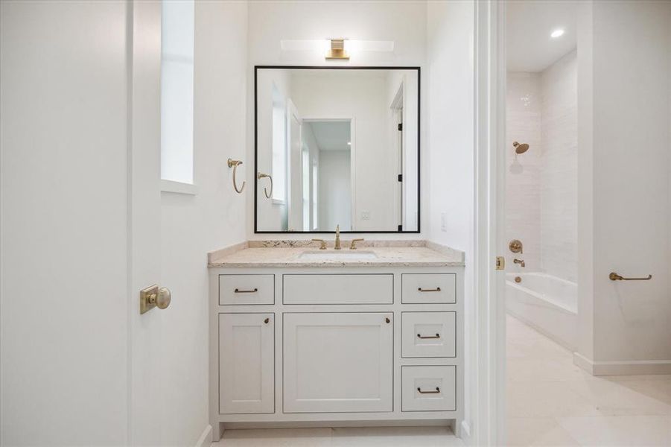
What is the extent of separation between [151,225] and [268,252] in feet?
4.54

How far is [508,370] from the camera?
2340 mm

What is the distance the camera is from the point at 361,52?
2324 millimetres

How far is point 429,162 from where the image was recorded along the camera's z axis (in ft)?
7.45

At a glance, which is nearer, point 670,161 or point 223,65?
point 223,65

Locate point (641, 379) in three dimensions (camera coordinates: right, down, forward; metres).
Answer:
(1.99, 1.01, 2.21)

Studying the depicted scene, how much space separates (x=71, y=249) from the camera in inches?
20.5

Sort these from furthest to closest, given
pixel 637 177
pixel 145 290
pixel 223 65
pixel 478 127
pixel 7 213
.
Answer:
1. pixel 637 177
2. pixel 223 65
3. pixel 478 127
4. pixel 145 290
5. pixel 7 213

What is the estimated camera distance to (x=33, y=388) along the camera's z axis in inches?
18.6

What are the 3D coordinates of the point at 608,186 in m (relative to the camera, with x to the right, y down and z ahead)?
(1.78, -0.24, 2.22)

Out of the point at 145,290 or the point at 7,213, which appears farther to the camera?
the point at 145,290

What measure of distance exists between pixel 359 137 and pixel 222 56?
986 mm

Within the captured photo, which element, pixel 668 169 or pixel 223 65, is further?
pixel 668 169

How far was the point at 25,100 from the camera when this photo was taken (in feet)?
1.54

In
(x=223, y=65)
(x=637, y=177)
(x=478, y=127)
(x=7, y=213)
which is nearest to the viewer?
(x=7, y=213)

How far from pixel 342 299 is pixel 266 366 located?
0.49m

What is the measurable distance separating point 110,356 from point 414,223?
200 centimetres

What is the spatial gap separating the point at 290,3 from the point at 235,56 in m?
0.64

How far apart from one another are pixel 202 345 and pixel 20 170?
4.15 ft

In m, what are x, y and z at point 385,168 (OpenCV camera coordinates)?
(0.35, -0.38, 2.36)

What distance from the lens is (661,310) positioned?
2275 mm

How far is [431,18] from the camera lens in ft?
7.29

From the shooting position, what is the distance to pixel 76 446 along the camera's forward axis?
52 centimetres
